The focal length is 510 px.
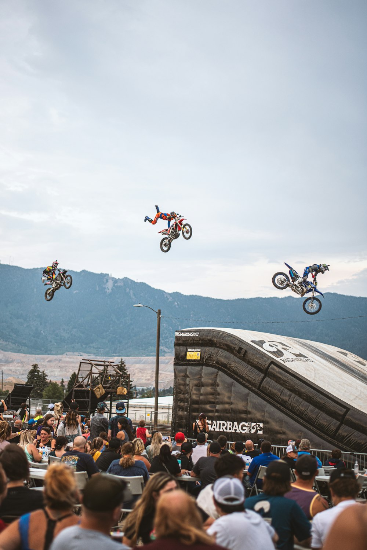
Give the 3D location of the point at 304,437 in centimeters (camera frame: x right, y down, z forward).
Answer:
(380, 511, 1611)

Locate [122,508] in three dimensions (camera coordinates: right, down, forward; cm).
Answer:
(-88, 335, 738)

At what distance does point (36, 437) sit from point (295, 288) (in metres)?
11.2

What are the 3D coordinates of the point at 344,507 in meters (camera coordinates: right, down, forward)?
(1.41, 2.04, 4.51)

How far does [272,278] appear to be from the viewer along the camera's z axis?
19891mm

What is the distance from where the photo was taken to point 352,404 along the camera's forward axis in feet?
51.6

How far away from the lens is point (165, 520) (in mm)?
3219

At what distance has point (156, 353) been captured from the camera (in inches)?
1207

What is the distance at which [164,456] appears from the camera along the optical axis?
8.08 m

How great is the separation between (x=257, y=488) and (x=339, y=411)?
775 centimetres

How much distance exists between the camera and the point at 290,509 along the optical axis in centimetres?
453

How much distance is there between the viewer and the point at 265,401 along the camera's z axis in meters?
16.9

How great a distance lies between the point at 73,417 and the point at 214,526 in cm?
763

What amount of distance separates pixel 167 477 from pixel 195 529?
5.18ft

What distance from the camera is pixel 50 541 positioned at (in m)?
3.91

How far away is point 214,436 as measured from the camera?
17688mm

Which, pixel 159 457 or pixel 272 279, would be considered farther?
pixel 272 279

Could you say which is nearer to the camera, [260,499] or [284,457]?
[260,499]

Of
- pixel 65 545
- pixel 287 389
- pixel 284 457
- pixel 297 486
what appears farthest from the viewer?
pixel 287 389

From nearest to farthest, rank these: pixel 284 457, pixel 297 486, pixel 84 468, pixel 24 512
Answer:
pixel 24 512 < pixel 297 486 < pixel 84 468 < pixel 284 457

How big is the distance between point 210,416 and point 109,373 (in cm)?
1383

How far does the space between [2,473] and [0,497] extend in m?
0.19

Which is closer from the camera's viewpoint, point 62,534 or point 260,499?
point 62,534
